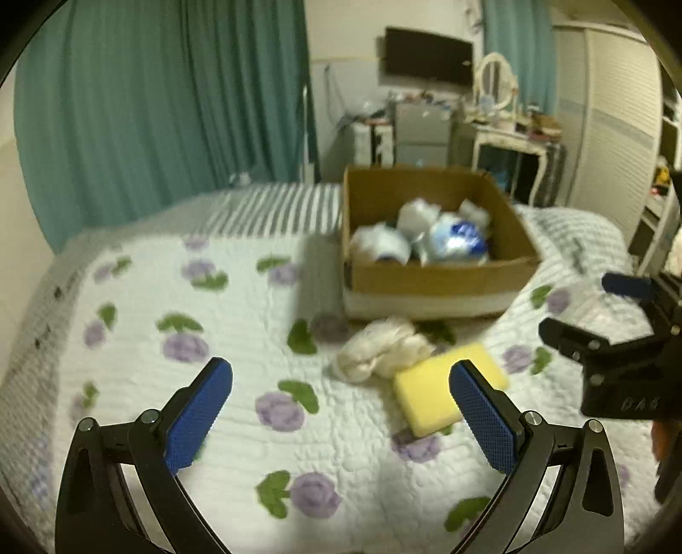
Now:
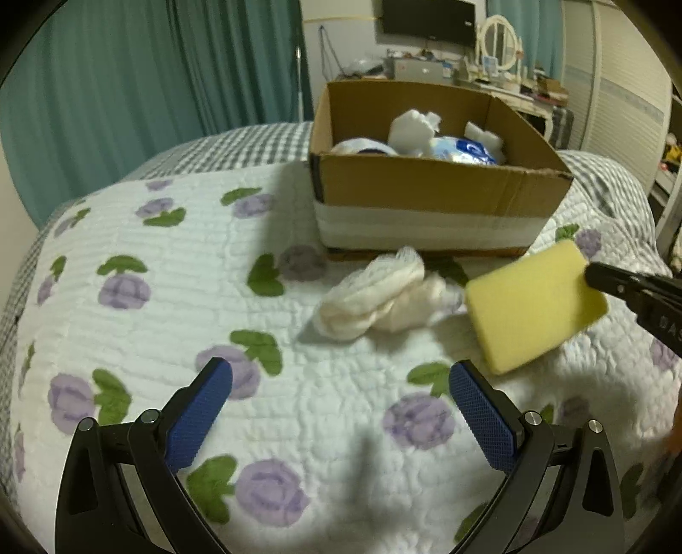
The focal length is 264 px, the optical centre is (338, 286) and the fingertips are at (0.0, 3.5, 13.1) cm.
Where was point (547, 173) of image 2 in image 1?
[517, 262]
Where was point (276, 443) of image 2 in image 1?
[317, 461]
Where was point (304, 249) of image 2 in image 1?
[329, 316]
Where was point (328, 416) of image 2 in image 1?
[353, 441]
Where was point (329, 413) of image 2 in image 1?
[354, 439]
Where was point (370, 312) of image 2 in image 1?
[370, 359]
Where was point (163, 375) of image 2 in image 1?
[230, 415]
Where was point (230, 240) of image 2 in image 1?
[269, 306]
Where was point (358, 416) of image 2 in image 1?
[374, 441]
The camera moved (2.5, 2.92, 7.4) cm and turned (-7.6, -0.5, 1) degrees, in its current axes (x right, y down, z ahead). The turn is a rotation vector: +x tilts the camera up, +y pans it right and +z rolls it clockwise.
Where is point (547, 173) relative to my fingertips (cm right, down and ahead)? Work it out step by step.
Match in image 1: (517, 262)
Lens distortion: too large to triangulate
Estimated depth ≈ 13.7 cm
Right of the camera ≈ 15.7 cm
Down from the camera ≈ -8.5 cm
From the fingertips = (right, down, depth) - fingertips = (15.7, -8.5, 13.7) - (0.0, 3.5, 13.1) = (15.7, -12.0, 0.6) cm
Is that point where the fingertips would close? no
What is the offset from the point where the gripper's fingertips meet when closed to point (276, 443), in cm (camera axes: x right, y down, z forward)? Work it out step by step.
Match in image 1: (317, 461)
Lens distortion: too large to triangulate
Estimated depth ≈ 14.3 cm
Right of the camera ≈ -4.0 cm
Down from the camera ≈ 10.0 cm
From the fingertips = (right, down, depth) - fingertips = (-4.0, 10.0, 14.3) - (0.0, 3.5, 13.1) = (-4.0, 6.5, 1.2) cm
Is that point where the fingertips would close? no
